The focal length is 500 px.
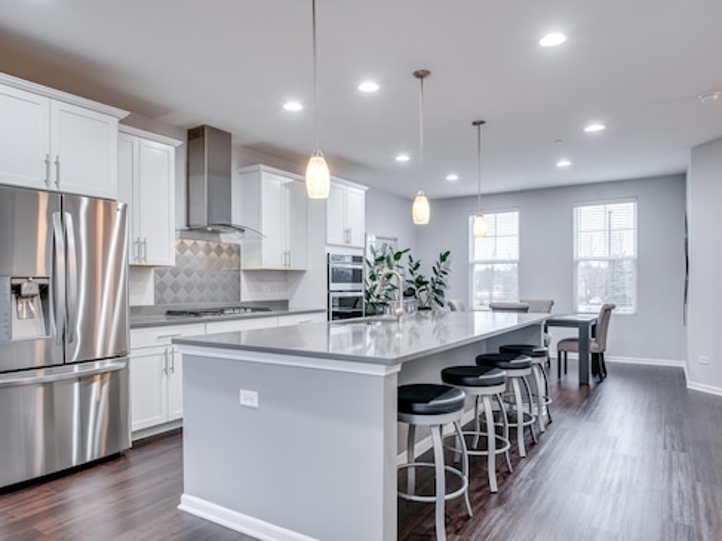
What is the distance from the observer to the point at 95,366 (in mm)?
3352

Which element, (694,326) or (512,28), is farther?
(694,326)

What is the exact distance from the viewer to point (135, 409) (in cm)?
379

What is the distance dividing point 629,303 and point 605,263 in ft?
2.21

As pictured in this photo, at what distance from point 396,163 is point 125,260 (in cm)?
368

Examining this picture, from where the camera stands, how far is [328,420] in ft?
7.15

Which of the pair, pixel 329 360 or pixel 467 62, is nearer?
pixel 329 360

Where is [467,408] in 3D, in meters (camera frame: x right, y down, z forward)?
(0.92, 1.19, 4.30)

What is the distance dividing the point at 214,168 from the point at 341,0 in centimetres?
253

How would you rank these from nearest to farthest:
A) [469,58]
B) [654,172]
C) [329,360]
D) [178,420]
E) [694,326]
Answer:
[329,360] < [469,58] < [178,420] < [694,326] < [654,172]

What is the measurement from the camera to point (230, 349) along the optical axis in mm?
2444

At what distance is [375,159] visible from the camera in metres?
6.09

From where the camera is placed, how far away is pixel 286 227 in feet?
18.1

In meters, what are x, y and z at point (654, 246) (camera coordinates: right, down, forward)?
(4.18, -0.33, 7.16)

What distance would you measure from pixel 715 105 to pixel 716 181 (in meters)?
1.31

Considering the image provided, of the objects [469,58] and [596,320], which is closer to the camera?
[469,58]

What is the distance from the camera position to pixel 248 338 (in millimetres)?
2583

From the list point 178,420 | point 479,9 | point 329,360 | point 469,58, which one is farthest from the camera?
point 178,420

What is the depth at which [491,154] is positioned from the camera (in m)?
5.90

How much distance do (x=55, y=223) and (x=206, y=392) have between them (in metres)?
1.53

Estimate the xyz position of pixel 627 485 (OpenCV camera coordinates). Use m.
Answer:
(1.59, 1.28, 2.94)

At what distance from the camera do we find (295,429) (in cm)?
228

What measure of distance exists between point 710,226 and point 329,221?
409 cm
